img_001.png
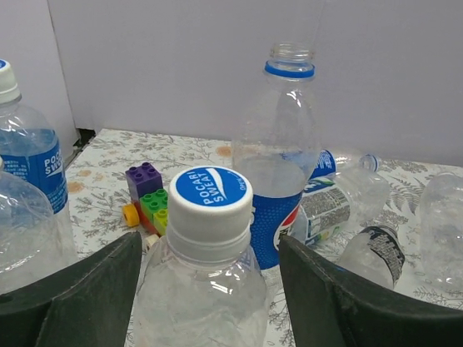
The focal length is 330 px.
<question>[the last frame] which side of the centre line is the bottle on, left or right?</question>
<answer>left</answer>
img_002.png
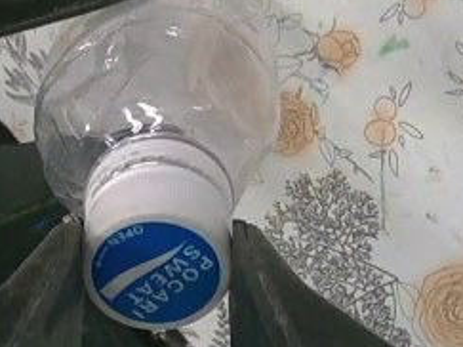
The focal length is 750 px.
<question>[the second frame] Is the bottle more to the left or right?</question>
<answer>left</answer>
